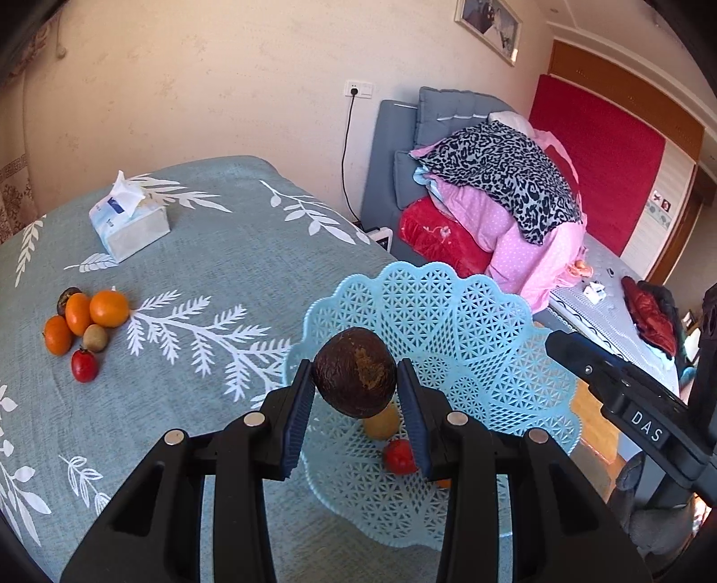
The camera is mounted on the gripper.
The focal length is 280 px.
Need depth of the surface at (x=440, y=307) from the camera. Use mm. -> Approximately 241 mm.
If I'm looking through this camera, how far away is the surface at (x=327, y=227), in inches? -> Estimated at 14.1 in.
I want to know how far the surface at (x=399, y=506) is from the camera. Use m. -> 0.130 m, roughly.
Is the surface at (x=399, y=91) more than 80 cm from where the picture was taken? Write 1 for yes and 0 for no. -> 1
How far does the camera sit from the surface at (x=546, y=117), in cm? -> 221.5 cm, roughly.
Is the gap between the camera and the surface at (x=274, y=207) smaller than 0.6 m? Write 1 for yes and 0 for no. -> 1
